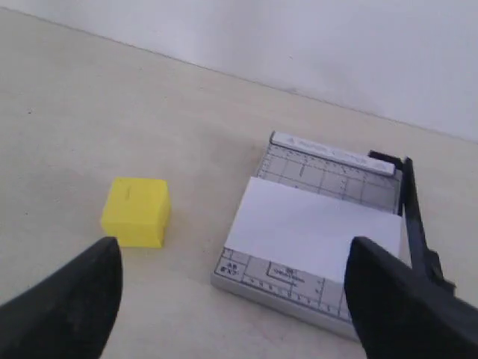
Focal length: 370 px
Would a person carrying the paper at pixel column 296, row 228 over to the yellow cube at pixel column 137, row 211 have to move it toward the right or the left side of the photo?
Left

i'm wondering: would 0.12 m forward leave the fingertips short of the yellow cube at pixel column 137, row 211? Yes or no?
Yes

